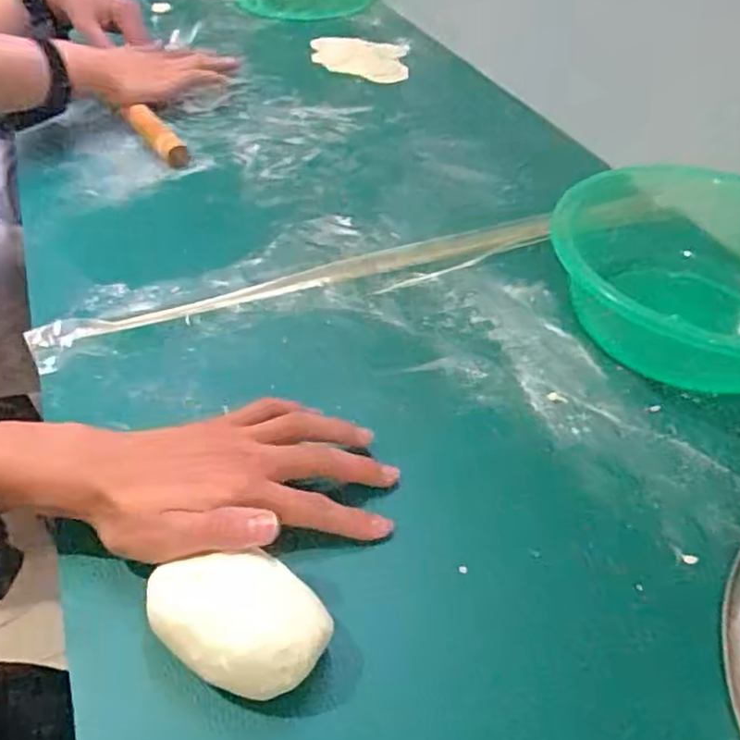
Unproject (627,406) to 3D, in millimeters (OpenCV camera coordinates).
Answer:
(185, 26, 481)

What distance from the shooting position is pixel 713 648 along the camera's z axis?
0.364 meters

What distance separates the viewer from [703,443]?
1.515 feet

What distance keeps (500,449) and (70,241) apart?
0.433 meters

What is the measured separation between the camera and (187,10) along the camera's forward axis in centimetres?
102.2

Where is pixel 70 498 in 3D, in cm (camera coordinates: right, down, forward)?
(-16.5, 7.1, 35.6)

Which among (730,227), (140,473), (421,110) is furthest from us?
(421,110)

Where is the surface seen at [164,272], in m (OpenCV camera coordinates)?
(-0.180, -0.085, 0.566)

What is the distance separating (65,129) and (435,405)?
1.902ft

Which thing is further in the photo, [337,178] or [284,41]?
[284,41]

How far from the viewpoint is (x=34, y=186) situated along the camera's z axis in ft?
2.159

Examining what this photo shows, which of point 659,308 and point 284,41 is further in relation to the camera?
point 284,41

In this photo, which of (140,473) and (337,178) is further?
(337,178)

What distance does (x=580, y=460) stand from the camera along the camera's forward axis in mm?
446

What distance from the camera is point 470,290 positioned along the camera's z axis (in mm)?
564

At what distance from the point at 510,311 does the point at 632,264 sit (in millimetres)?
116

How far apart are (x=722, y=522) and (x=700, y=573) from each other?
0.143 feet

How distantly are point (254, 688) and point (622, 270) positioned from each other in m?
0.437

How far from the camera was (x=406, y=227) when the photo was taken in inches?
24.57

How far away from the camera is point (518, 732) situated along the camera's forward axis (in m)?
0.335

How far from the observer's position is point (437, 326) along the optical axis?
532 millimetres

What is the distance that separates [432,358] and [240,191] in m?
0.297

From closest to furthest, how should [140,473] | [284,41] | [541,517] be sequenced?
[140,473] < [541,517] < [284,41]
